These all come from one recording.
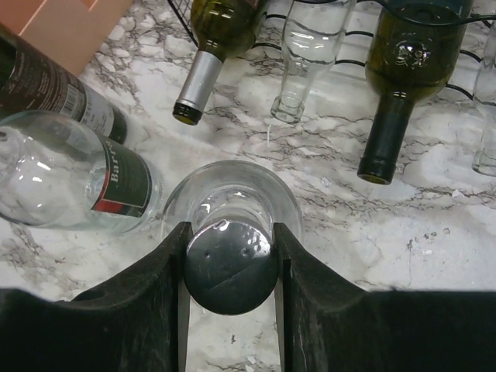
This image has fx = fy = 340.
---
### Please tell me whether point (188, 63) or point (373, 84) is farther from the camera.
point (188, 63)

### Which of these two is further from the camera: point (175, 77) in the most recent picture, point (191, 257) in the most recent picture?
point (175, 77) in the most recent picture

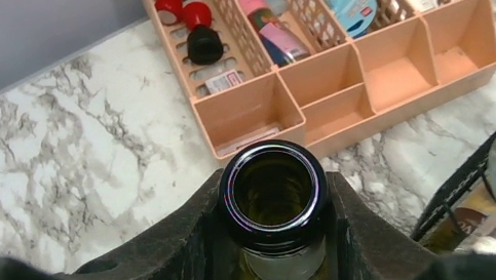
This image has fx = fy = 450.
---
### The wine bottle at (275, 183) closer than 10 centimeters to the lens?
no

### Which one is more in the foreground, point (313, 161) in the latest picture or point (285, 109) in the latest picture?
point (313, 161) in the latest picture

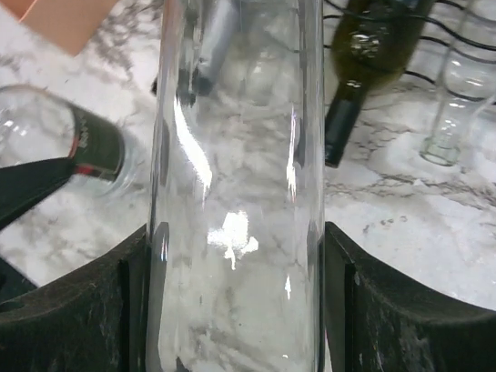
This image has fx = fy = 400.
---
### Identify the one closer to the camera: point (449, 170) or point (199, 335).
point (199, 335)

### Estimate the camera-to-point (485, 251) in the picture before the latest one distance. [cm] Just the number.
24.0

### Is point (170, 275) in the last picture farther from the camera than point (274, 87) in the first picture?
no

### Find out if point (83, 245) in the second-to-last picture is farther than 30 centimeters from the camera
yes

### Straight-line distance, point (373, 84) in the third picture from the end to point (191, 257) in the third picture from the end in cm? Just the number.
26.0

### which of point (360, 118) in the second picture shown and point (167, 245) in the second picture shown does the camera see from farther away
point (360, 118) in the second picture shown

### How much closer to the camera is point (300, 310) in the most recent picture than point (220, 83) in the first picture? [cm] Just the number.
27.3

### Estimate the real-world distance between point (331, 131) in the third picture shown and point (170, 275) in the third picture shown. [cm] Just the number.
26.2

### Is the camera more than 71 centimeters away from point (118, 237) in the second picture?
no

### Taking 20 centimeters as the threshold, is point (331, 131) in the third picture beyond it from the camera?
yes

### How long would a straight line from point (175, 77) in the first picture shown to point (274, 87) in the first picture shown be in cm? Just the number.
12.0

